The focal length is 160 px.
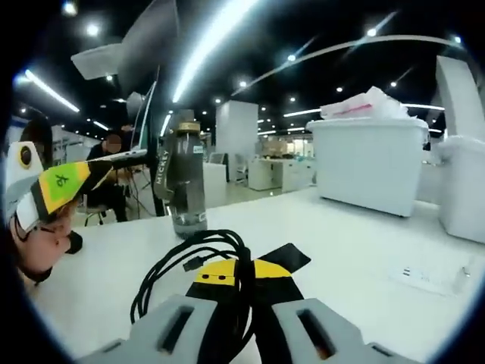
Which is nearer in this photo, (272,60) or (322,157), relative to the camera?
(322,157)

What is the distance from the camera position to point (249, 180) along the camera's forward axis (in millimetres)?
4008

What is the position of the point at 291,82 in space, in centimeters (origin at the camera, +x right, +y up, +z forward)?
(110.2, 264.3, 354.8)

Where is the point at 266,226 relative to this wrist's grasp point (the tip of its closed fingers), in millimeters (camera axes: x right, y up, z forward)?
(27, -45, 226)

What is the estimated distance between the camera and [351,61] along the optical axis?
6.887 ft

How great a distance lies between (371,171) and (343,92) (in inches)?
176.62

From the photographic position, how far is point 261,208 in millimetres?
471

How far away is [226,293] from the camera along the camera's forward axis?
0.204 ft

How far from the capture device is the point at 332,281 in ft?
0.535

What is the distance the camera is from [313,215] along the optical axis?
40.4 centimetres

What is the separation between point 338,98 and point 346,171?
470.5cm

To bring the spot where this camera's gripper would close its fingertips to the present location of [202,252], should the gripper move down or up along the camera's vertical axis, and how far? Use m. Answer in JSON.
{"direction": "down", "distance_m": 0.065}

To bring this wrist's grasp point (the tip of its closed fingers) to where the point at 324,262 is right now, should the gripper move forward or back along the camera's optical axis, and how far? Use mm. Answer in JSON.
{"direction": "forward", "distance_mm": 81}

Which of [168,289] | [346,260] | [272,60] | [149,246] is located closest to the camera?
[168,289]

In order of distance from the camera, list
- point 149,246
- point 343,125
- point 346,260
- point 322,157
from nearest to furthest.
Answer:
point 346,260 → point 149,246 → point 343,125 → point 322,157

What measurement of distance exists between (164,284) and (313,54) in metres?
3.297

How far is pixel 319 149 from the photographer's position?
516 mm

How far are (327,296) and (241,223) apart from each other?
0.857ft

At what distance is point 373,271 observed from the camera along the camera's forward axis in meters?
0.157

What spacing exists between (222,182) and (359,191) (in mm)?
1682

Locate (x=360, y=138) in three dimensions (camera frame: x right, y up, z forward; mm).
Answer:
(321, 127, 373)

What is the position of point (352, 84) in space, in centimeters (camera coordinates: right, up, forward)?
(265.3, 249.6, 292.8)

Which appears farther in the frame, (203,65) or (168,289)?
(203,65)

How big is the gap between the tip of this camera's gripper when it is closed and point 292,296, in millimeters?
70

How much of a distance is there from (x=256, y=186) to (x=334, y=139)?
3.284 m

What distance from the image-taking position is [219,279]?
0.075 meters

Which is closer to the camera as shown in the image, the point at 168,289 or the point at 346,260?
the point at 168,289
